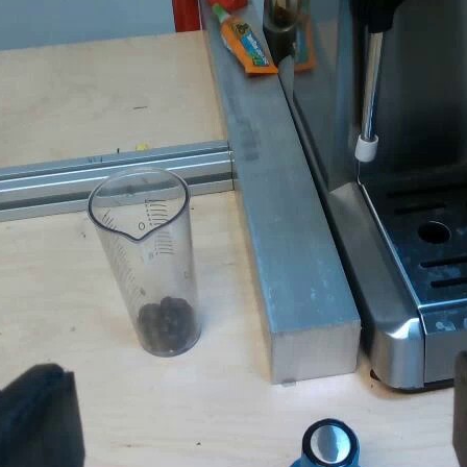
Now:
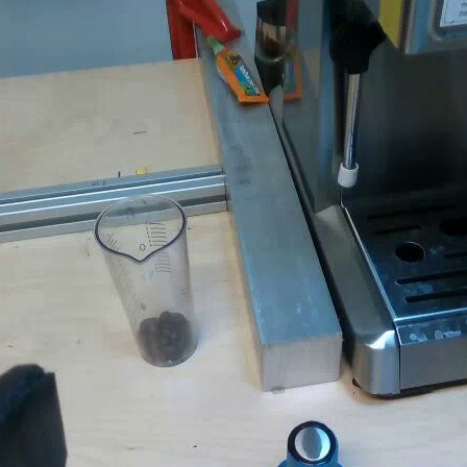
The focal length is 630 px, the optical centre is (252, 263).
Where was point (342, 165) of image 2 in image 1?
[360, 137]
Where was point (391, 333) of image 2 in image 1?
[415, 321]
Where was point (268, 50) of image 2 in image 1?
[277, 19]
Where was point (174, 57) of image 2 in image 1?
[177, 30]
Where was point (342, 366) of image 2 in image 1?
[359, 357]
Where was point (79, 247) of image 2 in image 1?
[74, 228]
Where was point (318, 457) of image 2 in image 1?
[336, 459]
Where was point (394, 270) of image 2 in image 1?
[417, 253]
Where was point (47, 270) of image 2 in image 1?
[40, 252]
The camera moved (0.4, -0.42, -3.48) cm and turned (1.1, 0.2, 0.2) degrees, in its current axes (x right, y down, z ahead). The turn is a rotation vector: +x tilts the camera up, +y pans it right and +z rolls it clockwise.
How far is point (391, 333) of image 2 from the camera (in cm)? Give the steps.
Match in image 1: (415, 321)
Lens distortion: small
With the camera's turn undone = (415, 321) rotated by (-1.1, -0.2, -0.2) degrees = (413, 333)
Disparity in x = 413 - 391 = 22 px
Pixels from centre = 413 - 252 = 161 px
Depth = (focal length · move right - pixels from centre · move ahead) / disparity = (630 · 0.4 - 161 · (-3.48)) / 22 = (252 - (-560.28)) / 22 = 812.28 / 22 = 36.9 cm
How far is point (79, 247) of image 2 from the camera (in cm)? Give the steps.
Match in image 1: (74, 228)
Lens distortion: small
With the camera's turn undone = (74, 228) rotated by (-1.1, -0.2, -0.2) degrees = (72, 241)
Disparity in x = 72 - 79 = -7 px, too small to triangulate
Depth by eye ≈ 51.9 cm
